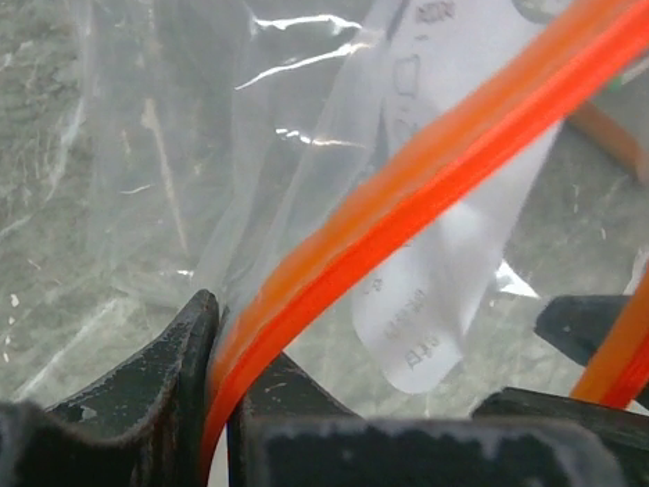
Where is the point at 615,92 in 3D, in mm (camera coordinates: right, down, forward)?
(237, -125, 524)

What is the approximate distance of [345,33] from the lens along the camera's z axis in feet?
1.431

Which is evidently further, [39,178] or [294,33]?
[294,33]

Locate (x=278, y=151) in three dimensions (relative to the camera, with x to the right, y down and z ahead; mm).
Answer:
(-32, -61, 396)

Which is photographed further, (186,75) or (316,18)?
(316,18)

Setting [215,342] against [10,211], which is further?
[10,211]

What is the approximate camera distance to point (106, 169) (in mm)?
343

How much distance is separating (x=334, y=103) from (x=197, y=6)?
114mm

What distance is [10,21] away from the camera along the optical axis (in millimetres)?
333

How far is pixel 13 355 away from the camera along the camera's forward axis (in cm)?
30.4

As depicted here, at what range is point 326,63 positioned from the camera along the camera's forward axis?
424 mm

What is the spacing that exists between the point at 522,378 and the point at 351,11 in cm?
29.1

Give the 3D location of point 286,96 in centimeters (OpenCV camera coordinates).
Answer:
(-2.7, -10.0, 40.6)

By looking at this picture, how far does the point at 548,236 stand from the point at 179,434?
455mm

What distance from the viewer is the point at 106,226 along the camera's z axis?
338 mm

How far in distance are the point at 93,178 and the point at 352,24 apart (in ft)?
0.729

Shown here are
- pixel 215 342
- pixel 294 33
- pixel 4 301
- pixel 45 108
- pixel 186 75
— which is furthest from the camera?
pixel 294 33

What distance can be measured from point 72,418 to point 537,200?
18.11 inches

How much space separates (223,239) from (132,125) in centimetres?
9.0

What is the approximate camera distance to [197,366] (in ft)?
0.326

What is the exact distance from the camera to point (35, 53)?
33.6 cm

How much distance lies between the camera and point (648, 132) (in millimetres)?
533

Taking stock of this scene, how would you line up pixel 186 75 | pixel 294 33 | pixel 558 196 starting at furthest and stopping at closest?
pixel 558 196
pixel 294 33
pixel 186 75
